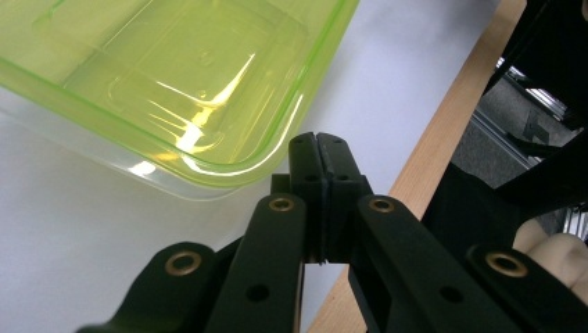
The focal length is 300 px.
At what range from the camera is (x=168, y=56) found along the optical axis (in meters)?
0.159

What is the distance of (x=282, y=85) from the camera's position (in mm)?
177

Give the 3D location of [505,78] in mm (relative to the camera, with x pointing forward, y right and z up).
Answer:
(1263, 894, 374)

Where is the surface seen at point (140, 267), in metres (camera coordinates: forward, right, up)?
(0.117, -0.060, -0.039)

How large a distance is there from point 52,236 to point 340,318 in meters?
0.123

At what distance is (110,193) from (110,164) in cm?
1.3

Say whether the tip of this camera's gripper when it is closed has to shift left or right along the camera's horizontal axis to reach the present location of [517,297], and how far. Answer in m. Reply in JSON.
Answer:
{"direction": "right", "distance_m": 0.034}

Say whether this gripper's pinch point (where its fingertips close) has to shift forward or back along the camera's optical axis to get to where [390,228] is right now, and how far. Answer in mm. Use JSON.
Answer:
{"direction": "back", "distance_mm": 40}

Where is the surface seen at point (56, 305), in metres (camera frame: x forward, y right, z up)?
(0.105, -0.084, -0.049)

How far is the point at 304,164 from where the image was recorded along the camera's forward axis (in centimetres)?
9.4

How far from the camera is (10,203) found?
11.2 cm

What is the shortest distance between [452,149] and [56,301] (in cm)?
23.8

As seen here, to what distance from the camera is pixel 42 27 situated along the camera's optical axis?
0.144m

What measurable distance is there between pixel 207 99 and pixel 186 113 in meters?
0.015

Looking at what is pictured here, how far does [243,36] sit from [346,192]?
0.448ft

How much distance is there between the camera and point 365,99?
0.189 metres

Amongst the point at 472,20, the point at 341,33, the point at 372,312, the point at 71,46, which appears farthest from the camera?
the point at 472,20

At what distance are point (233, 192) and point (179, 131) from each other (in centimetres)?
4.0

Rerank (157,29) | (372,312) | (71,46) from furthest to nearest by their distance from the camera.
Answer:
(157,29) > (71,46) > (372,312)

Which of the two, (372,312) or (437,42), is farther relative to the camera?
(437,42)

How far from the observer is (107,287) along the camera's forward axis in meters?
0.111

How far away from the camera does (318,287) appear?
0.136 meters

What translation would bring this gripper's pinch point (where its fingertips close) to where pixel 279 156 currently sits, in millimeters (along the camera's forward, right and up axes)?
(42, -12, 1)

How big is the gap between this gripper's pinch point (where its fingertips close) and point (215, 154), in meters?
0.056

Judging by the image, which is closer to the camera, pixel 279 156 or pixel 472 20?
pixel 279 156

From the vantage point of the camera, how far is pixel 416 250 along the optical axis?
0.061m
